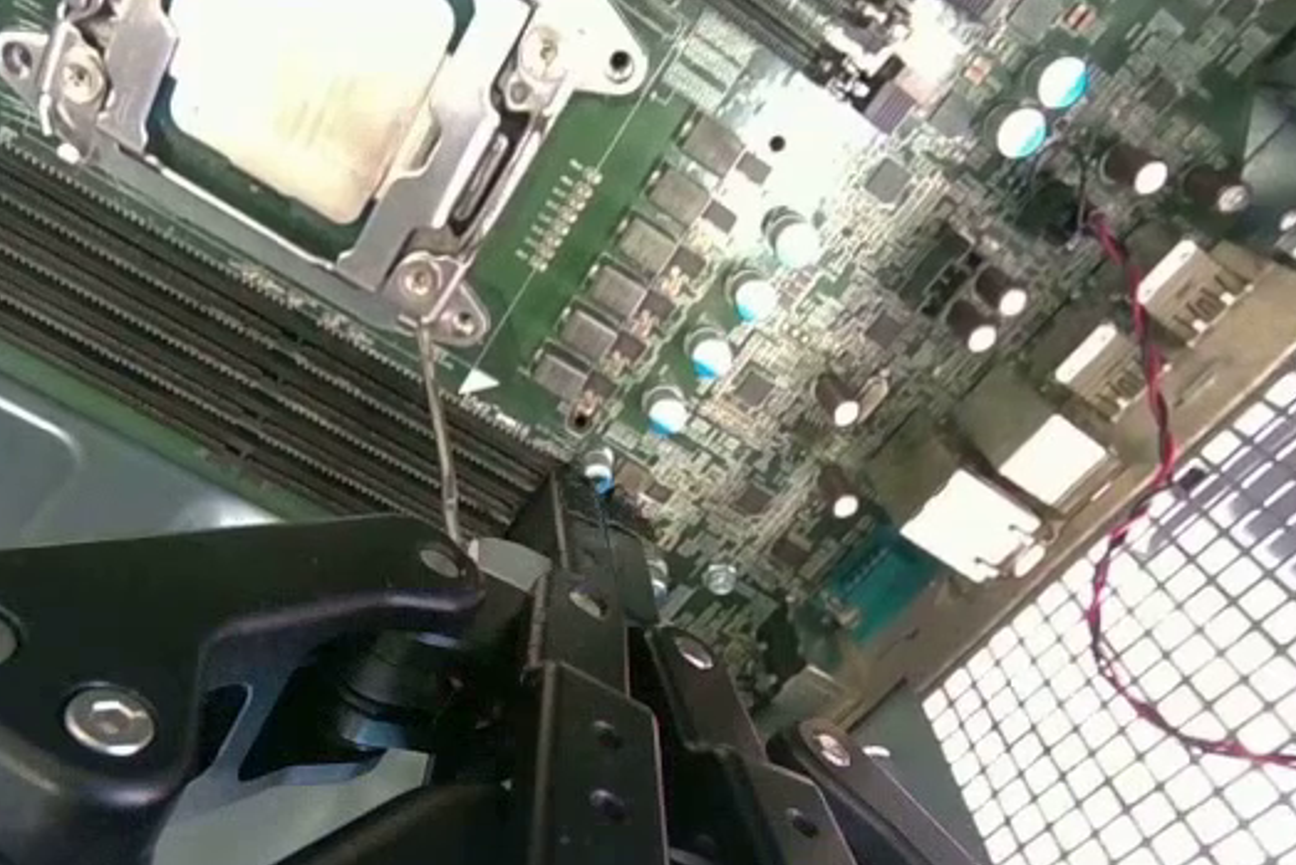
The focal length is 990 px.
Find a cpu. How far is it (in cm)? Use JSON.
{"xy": [306, 83], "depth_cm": 17.1}
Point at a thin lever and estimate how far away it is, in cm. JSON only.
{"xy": [442, 430], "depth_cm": 21.0}
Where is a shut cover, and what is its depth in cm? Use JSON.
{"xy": [469, 147], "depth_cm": 17.7}
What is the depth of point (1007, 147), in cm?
17.0
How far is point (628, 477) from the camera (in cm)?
21.6
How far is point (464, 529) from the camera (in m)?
0.225
